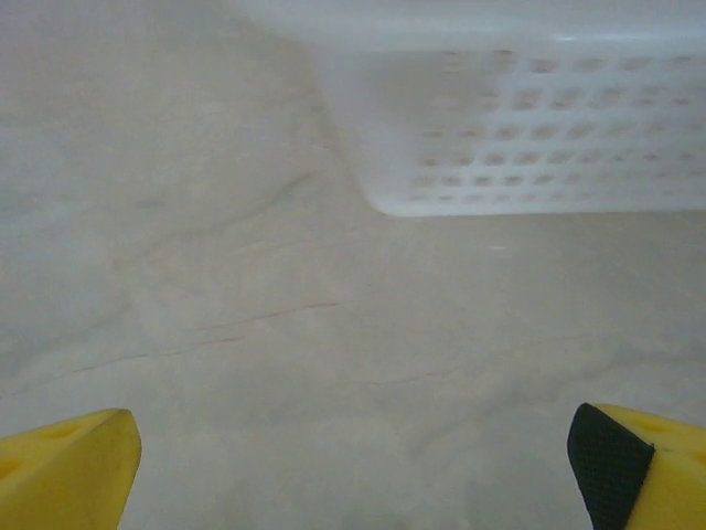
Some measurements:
Input: How much distance lies between the table at (276, 330) and the point at (267, 301), point to point? Use inches.
Output: About 0.5 inches
Input: What's the distance between the point at (392, 33) and the point at (678, 359)? Use inches.
Output: About 5.8 inches
Input: What's the distance from my viewpoint to the table at (276, 330)? Use inches.
Output: About 6.3 inches
